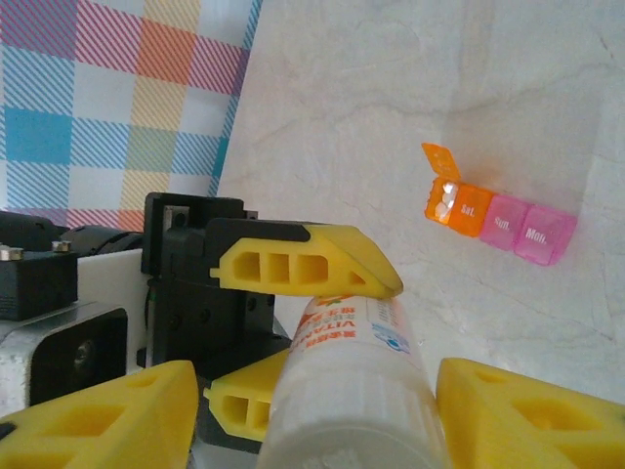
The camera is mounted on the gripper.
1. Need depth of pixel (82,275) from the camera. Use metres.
0.135
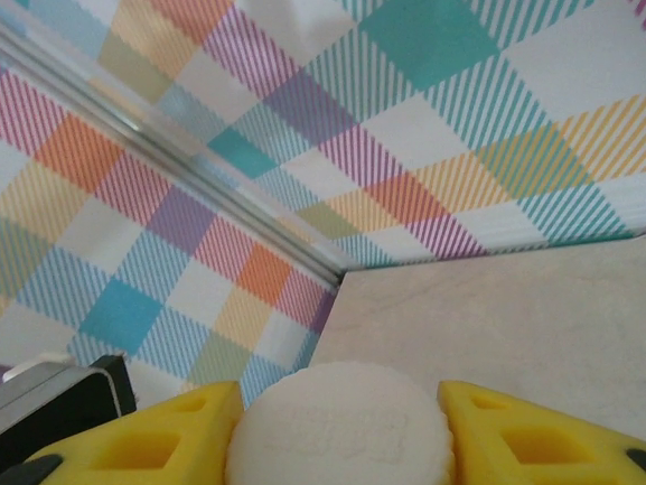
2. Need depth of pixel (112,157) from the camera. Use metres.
0.668
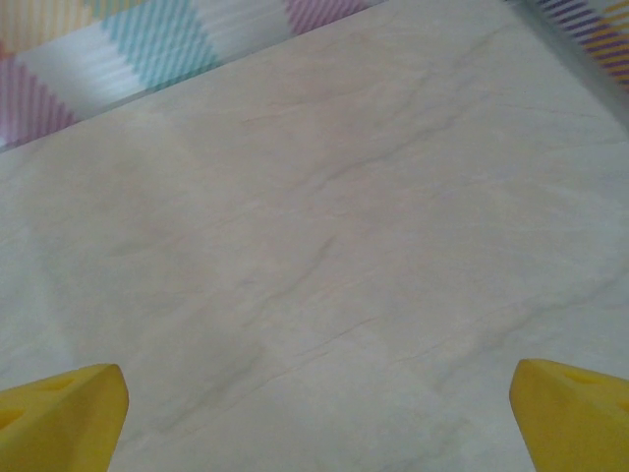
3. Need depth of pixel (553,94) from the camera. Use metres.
0.318
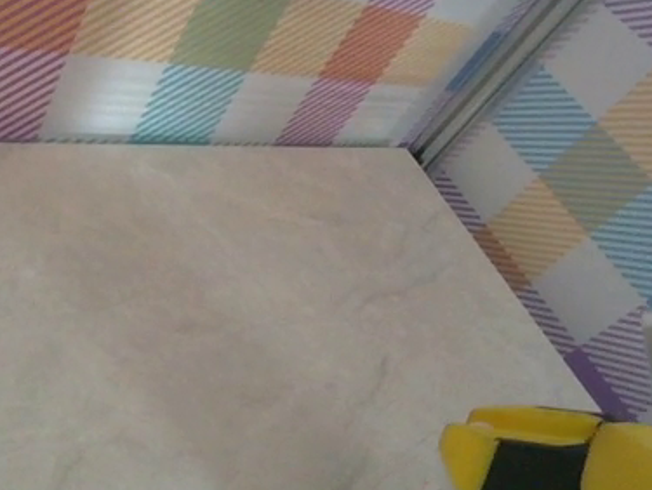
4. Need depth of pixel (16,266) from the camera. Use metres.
0.436
